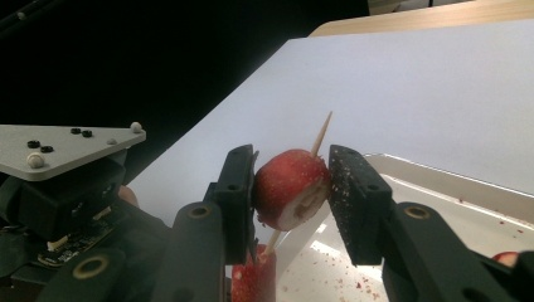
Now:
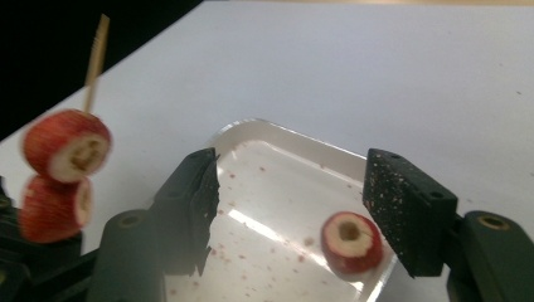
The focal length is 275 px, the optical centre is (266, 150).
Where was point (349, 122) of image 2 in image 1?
[480, 153]
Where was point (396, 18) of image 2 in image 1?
[512, 36]
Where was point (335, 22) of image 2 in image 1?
[436, 48]
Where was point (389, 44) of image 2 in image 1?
[511, 66]
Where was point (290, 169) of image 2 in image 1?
[423, 203]
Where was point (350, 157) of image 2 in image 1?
[499, 193]
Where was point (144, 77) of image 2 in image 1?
[245, 116]
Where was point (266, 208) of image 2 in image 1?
hidden
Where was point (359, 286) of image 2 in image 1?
out of view
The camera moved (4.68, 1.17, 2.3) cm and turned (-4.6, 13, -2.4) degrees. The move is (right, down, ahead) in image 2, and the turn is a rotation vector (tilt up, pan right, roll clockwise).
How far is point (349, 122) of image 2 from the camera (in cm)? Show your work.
Match in image 1: (480, 153)
Lens distortion: small
With the camera's turn undone = (480, 153) rotated by (4.6, -13, 2.4) degrees = (394, 138)
Disparity in x = 394 − 349 = 45 px
Pixels from centre = 394 − 266 = 128 px
Depth = (focal length × move right − pixels from centre × move ahead) ÷ disparity = (275 × 4.68 − 128 × 2.3) ÷ 45 = (1287 − 294.4) ÷ 45 = 992.6 ÷ 45 = 22.1 cm
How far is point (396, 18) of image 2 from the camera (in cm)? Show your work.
Match in image 1: (512, 36)
Lens distortion: small
With the camera's turn undone = (512, 36) rotated by (4.6, -13, 2.4) degrees = (427, 37)
Disparity in x = 427 − 396 = 31 px
Pixels from centre = 427 − 266 = 161 px
Depth = (focal length × move right − pixels from centre × move ahead) ÷ disparity = (275 × 4.68 − 161 × 2.3) ÷ 31 = (1287 − 370.3) ÷ 31 = 916.7 ÷ 31 = 29.6 cm
